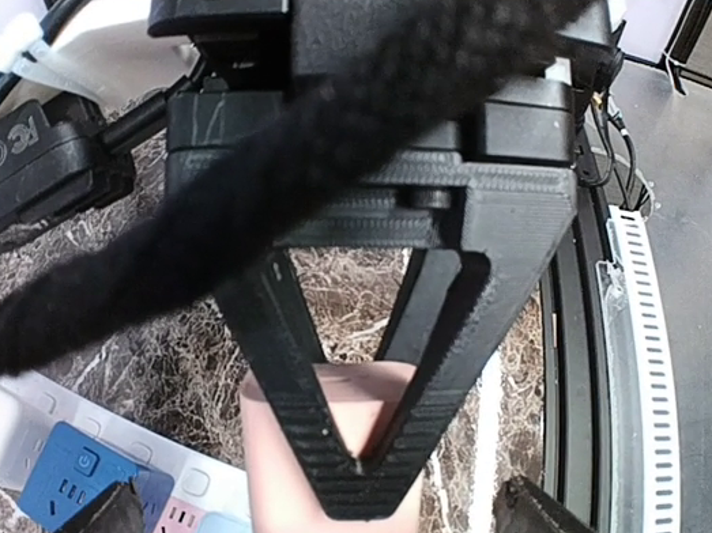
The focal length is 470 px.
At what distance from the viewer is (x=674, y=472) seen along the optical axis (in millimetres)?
285

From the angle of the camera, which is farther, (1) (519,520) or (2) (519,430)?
(2) (519,430)

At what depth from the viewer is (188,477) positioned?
0.253m

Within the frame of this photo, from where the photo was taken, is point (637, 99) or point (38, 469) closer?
point (38, 469)

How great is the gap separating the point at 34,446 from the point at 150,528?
0.088 meters

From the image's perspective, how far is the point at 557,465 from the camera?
29.7cm

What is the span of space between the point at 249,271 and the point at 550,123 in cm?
5.3

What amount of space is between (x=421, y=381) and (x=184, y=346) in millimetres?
287

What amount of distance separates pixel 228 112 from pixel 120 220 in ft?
1.259

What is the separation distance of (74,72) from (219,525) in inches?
8.38

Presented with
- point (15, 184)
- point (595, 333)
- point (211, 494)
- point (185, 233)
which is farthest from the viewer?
point (595, 333)

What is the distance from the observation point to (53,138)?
7.9 centimetres

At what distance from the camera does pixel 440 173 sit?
0.219 ft

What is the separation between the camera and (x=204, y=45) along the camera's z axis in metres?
0.059

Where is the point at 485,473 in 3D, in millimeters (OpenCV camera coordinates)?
(91, 141, 292)

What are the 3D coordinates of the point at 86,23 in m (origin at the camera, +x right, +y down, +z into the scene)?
(-0.050, -0.046, 0.069)

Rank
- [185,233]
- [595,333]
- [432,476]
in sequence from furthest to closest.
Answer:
[595,333]
[432,476]
[185,233]

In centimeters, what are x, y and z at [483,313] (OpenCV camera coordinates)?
(2.1, 0.8, 7.6)

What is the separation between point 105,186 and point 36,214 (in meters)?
0.018

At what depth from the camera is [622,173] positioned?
1.477ft

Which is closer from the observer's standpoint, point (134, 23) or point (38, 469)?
point (134, 23)

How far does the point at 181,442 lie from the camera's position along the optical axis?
293mm

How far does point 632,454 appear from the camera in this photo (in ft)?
0.966
